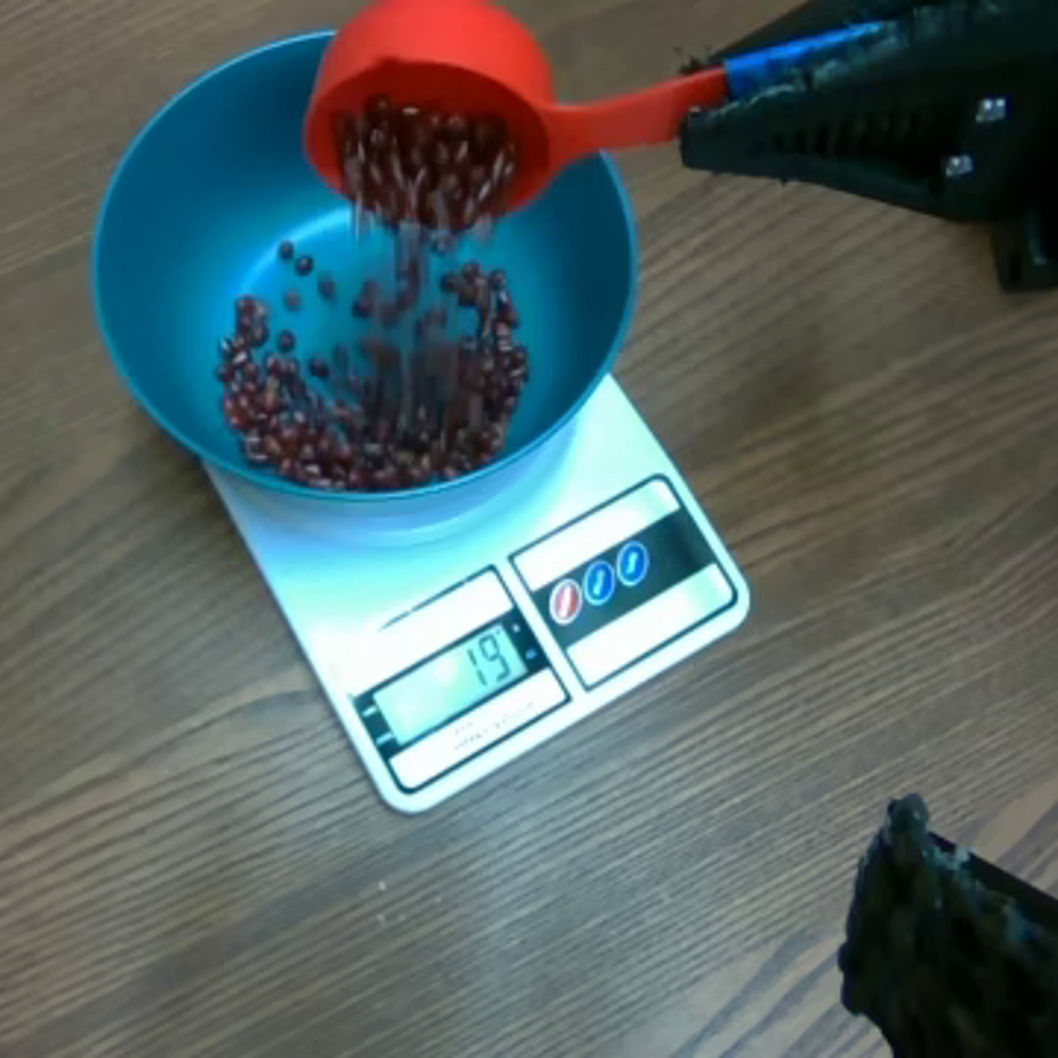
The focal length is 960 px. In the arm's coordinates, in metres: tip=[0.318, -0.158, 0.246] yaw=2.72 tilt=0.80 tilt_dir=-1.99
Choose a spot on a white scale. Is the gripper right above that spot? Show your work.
White scale: at (492, 601)
Going straight down, the gripper lands at: (405, 875)
Gap right in the image ≈ 0.029 m
Gap up in the image ≈ 0.093 m
Image right, in the arm's axes = (cos(yaw), sin(yaw)) = (cos(2.72), sin(2.72)) = (-0.912, 0.409)
Image up, in the arm's axes = (-sin(yaw), cos(yaw)) = (-0.409, -0.912)
Move = gap right · image right + gap up · image up = 0.029 · (-0.912, 0.409) + 0.093 · (-0.409, -0.912) = (-0.064, -0.073) m
Goal = tip + move = (0.318, -0.158) + (-0.064, -0.073) = (0.254, -0.231) m
Distance to move = √((-0.064)² + (-0.073)²) = 0.097 m
Lined up (within 0.02 m)? 0.097 ≥ 0.02, so no
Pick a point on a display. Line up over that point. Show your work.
Display: at (480, 665)
Going straight down, the gripper lands at: (405, 875)
Gap right in the image ≈ 0.025 m
Gap up in the image ≈ 0.071 m
Image right, in the arm's axes = (cos(yaw), sin(yaw)) = (cos(2.72), sin(2.72)) = (-0.912, 0.409)
Image up, in the arm's axes = (-sin(yaw), cos(yaw)) = (-0.409, -0.912)
Move = gap right · image right + gap up · image up = 0.025 · (-0.912, 0.409) + 0.071 · (-0.409, -0.912) = (-0.052, -0.055) m
Goal = tip + move = (0.318, -0.158) + (-0.052, -0.055) = (0.266, -0.213) m
Distance to move = √((-0.052)² + (-0.055)²) = 0.076 m
Lined up to begin with (within 0.02 m)? 0.076 ≥ 0.02, so no
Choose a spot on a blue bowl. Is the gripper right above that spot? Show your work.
Blue bowl: at (218, 192)
Going straight down, the gripper lands at: (405, 875)
Gap right in the image ≈ -0.069 m
Gap up in the image ≈ 0.224 m
Image right, in the arm's axes = (cos(yaw), sin(yaw)) = (cos(2.72), sin(2.72)) = (-0.912, 0.409)
Image up, in the arm's axes = (-sin(yaw), cos(yaw)) = (-0.409, -0.912)
Move = gap right · image right + gap up · image up = -0.069 · (-0.912, 0.409) + 0.224 · (-0.409, -0.912) = (-0.029, -0.233) m
Goal = tip + move = (0.318, -0.158) + (-0.029, -0.233) = (0.289, -0.391) m
Distance to move = √((-0.029)² + (-0.233)²) = 0.235 m
Lined up (within 0.02 m)? 0.235 ≥ 0.02, so no
